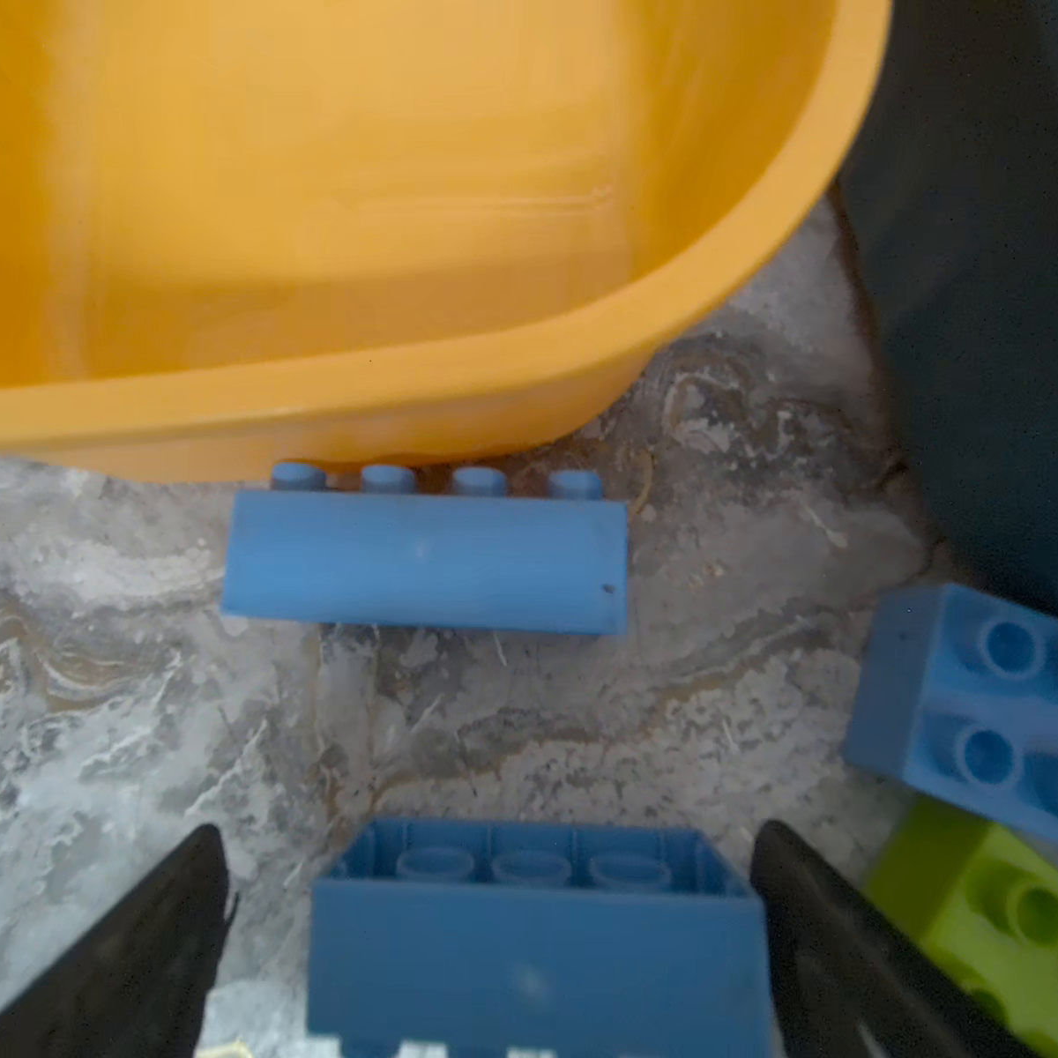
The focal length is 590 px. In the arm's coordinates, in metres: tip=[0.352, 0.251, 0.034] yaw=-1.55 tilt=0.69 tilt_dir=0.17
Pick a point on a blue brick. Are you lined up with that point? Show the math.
Blue brick: pixel (560, 938)
Spot straight below the gripper: (480, 855)
Gap right in the image ≈ 0.013 m
Gap up in the image ≈ -0.006 m
Image right, in the arm's axes = (cos(yaw), sin(yaw)) = (cos(-1.55), sin(-1.55)) = (0.021, -1.000)
Image up, in the arm's axes = (-sin(yaw), cos(yaw)) = (1.000, 0.021)
Move = gap right × image right + gap up × image up = 0.013 × (0.021, -1.000) + (-0.006) × (1.000, 0.021) = (-0.006, -0.013) m
Goal = tip + move = (0.352, 0.251) + (-0.006, -0.013) = (0.346, 0.238) m
Length of the move = √((-0.006)² + (-0.013)²) = 0.014 m
Lined up (within 0.02 m)? 0.014 < 0.02, so yes
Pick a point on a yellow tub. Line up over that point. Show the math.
Yellow tub: pixel (125, 236)
Spot straight below the gripper: (480, 855)
Gap right in the image ≈ -0.084 m
Gap up in the image ≈ 0.119 m
Image right, in the arm's axes = (cos(yaw), sin(yaw)) = (cos(-1.55), sin(-1.55)) = (0.021, -1.000)
Image up, in the arm's axes = (-sin(yaw), cos(yaw)) = (1.000, 0.021)
Move = gap right × image right + gap up × image up = -0.084 × (0.021, -1.000) + 0.119 × (1.000, 0.021) = (0.117, 0.086) m
Goal = tip + move = (0.352, 0.251) + (0.117, 0.086) = (0.469, 0.337) m
Length of the move = √(0.117² + 0.086²) = 0.145 m
Lined up to begin with (within 0.02 m)? 0.145 ≥ 0.02, so no
